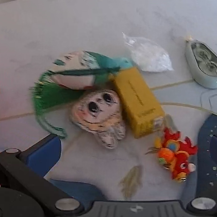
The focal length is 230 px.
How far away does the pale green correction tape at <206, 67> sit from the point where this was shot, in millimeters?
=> 295 mm or so.
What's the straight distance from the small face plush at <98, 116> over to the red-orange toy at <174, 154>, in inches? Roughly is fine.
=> 3 in
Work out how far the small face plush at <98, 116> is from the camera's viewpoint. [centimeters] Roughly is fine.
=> Roughly 21 cm.
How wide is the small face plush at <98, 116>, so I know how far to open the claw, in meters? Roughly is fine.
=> About 0.06 m.
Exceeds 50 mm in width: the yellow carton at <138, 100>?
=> nope
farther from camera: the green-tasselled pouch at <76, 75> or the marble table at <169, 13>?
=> That would be the marble table.
